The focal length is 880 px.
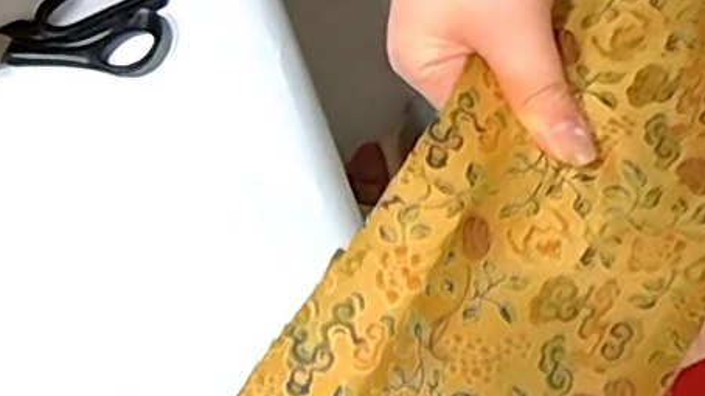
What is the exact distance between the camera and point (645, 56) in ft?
1.15

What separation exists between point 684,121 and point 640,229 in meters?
0.05

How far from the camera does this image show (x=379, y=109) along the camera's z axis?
1.23 m

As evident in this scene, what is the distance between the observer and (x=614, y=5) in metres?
0.36

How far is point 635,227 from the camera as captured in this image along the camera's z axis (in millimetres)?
320

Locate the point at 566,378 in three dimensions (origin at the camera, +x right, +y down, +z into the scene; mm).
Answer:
(72, 61, 301)

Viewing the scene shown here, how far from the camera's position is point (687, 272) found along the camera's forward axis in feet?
1.00

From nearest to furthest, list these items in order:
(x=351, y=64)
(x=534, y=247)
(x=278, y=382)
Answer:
(x=278, y=382) < (x=534, y=247) < (x=351, y=64)

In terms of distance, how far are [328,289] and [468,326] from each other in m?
0.05

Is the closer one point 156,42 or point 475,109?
point 475,109

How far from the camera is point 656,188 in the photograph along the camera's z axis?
1.065 feet

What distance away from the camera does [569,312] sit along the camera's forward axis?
1.023ft

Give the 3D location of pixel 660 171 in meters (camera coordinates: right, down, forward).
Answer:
(0.113, -0.010, 0.326)

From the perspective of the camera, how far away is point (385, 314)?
0.986 ft

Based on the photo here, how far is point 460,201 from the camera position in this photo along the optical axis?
317mm

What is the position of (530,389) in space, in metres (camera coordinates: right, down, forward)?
(0.061, 0.065, 0.303)

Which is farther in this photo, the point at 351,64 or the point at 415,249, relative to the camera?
the point at 351,64

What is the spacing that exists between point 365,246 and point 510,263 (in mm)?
54

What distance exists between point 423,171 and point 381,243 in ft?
0.10

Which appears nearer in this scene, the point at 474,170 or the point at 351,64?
the point at 474,170

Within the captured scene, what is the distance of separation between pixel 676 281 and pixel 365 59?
0.99m

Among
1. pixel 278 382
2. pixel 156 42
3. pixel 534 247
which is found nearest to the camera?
pixel 278 382

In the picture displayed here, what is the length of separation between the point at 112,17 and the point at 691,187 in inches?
13.48
